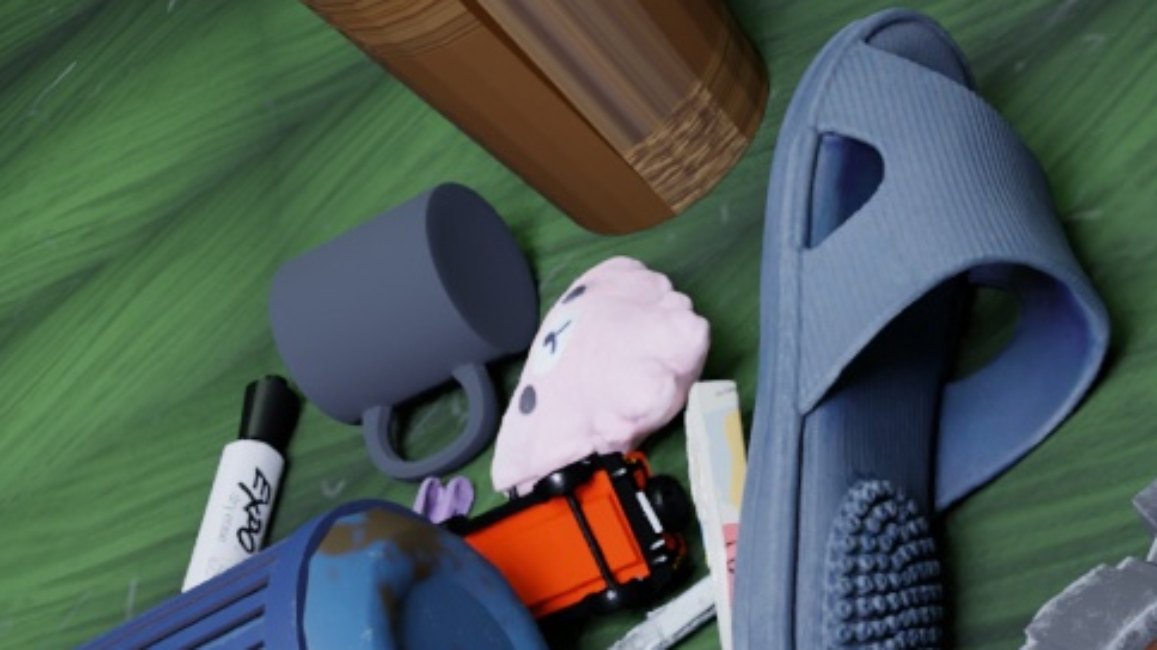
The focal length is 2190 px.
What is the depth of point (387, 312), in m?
0.806
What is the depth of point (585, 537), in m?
0.705
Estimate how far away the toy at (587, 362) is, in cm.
75.9
